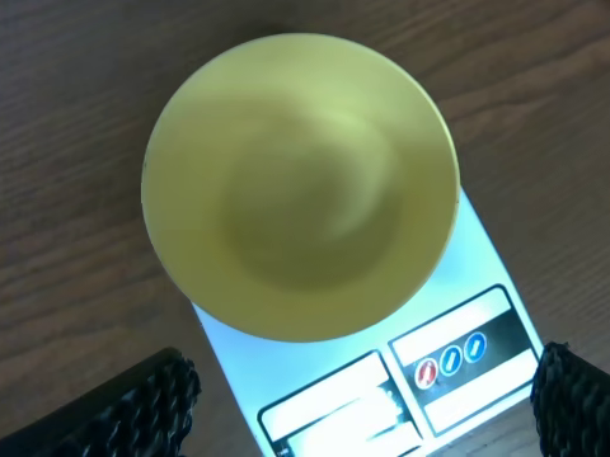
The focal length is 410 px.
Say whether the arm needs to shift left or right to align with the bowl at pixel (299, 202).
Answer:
Left.
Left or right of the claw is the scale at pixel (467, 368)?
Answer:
Right.
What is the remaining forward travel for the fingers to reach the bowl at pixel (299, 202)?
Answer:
About 0.110 metres.
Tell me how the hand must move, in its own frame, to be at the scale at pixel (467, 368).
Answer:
0.052 metres right, 0.086 metres down, 0.088 metres forward.
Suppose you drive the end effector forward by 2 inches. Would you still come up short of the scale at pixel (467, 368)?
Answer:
Yep.
